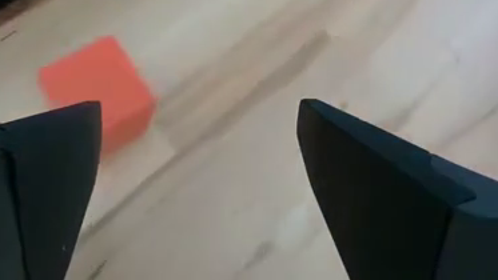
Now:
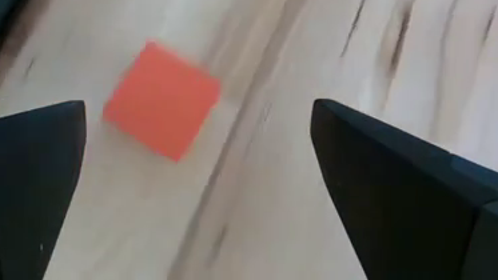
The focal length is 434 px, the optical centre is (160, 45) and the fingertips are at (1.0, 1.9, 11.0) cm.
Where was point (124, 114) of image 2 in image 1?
[55, 81]
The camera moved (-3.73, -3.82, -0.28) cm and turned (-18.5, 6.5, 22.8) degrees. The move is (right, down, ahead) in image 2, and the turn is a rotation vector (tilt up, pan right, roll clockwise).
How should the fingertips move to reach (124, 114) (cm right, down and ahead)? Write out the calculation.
Match in image 1: (55, 81)
Lens distortion: small
Without the rotation = (55, 81) rotated by (18.5, -6.5, -22.8) degrees = (-4, -8)
Disparity in x = -4 - 124 = -128 px
Pixels from centre = -4 - 160 = -164 px
Depth = (focal length * move right - pixels from centre * move ahead) / disparity = (434 * (-3.73) - (-164) * (-0.28)) / (-128) = (-1618.82 - 45.92) / (-128) = -1664.74 / (-128) = 13.0 cm
Right of the camera = (x - centre x) * depth / focal length = (124 - 160) * 13.0 / 434 = -1.1 cm
Down from the camera = (y - centre y) * depth / focal length = (114 - 45) * 13.0 / 434 = 2.1 cm
From the fingertips = (right, down, depth) - fingertips = (-1.1, 2.1, 13.0) - (1.0, 1.9, 11.0) = (-2.1, 0.2, 2.0) cm
If I closed now, would that point be between the fingertips? no
